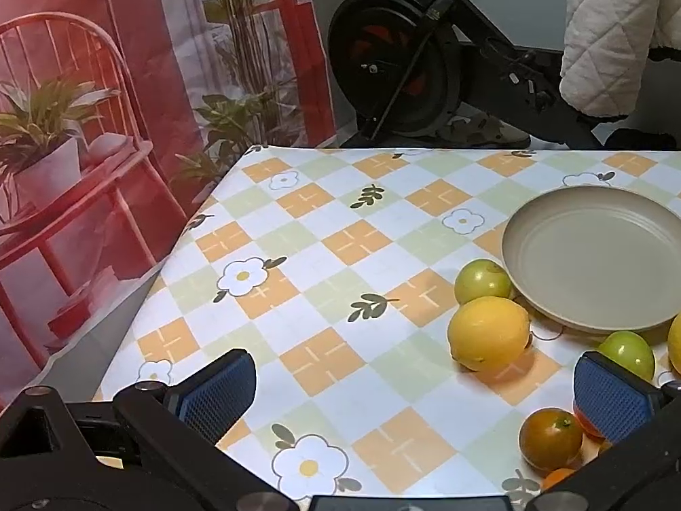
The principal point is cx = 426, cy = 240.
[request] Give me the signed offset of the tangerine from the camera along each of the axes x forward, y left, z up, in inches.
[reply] (11.9, -3.5, -5.2)
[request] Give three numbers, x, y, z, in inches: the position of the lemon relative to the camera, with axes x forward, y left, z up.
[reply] (14.5, -2.2, -2.8)
